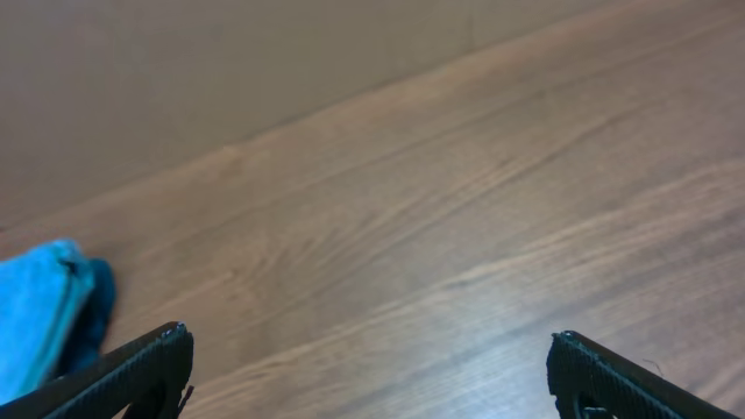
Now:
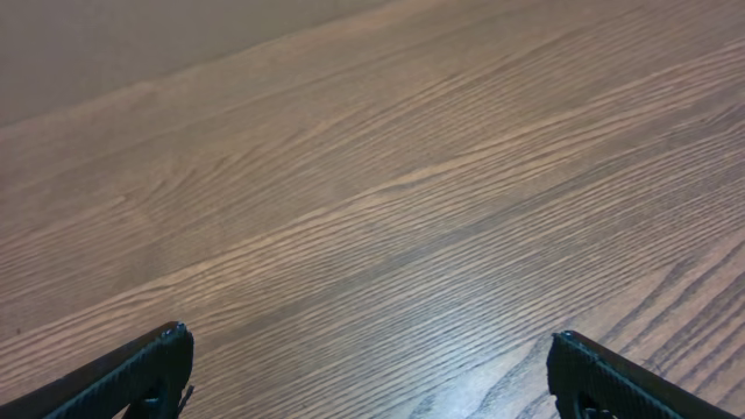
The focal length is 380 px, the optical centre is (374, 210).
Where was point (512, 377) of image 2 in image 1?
out of view
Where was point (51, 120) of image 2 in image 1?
[157, 183]
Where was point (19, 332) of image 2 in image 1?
hidden
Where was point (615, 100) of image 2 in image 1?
[651, 204]
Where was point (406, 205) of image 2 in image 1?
[467, 304]
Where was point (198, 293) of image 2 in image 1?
[306, 373]
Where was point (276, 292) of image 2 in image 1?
[367, 378]
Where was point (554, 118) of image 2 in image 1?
[595, 221]
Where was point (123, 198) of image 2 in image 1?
[232, 273]
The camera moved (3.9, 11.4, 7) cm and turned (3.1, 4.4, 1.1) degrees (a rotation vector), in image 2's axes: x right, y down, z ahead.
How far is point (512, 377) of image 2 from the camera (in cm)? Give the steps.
In image 1: out of view, so can't triangulate
Estimated depth ~ 20.4 cm
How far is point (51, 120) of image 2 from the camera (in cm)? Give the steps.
In image 1: (157, 183)
Lens distortion: small
Corrected for the turn = (157, 183) rotated by (-3.1, -4.4, -1.1) degrees = (117, 207)
Disparity in y = 207 - 120 = 87 px
Pixels from centre = 207 - 210 = -3 px
Depth = (focal length * move down - pixels from centre * move ahead) / disparity = (380 * 11.4 - (-3) * 7) / 87 = (4332 - (-21)) / 87 = 4353 / 87 = 50.0 cm
